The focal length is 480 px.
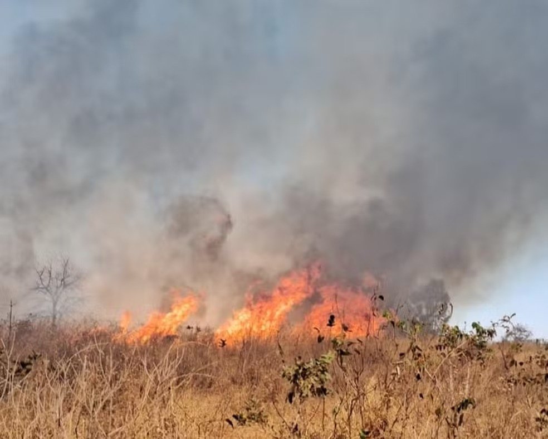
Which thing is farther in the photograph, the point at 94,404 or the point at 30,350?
the point at 30,350

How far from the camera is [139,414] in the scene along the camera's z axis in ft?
17.9

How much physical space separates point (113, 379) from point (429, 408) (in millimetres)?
5072

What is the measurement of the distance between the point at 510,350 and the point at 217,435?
9.21 m

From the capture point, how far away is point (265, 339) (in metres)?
15.9

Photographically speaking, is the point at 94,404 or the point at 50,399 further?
the point at 94,404

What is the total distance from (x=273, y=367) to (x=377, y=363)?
281cm

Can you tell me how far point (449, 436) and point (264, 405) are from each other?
17.1 ft

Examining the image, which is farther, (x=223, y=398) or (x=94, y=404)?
(x=223, y=398)

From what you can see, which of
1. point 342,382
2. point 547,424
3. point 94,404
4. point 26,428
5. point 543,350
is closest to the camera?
point 26,428

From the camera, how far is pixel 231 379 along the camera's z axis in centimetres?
1228

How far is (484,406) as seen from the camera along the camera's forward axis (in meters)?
8.77

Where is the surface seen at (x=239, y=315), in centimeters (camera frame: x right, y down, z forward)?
(-135, 377, 1889)

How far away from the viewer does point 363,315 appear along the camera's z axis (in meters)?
15.6

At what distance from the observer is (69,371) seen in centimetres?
1109

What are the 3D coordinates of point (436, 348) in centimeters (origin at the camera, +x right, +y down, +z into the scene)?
(283, 225, 836)

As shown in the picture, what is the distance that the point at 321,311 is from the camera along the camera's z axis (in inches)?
769

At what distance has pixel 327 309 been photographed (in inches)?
766

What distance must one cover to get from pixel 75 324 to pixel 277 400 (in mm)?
9517

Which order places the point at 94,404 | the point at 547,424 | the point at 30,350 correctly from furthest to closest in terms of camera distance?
the point at 30,350 → the point at 94,404 → the point at 547,424

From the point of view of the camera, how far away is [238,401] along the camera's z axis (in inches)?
398

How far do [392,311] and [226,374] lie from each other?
645 centimetres

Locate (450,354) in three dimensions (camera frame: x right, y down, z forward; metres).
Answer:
(1.89, 1.44, 5.14)
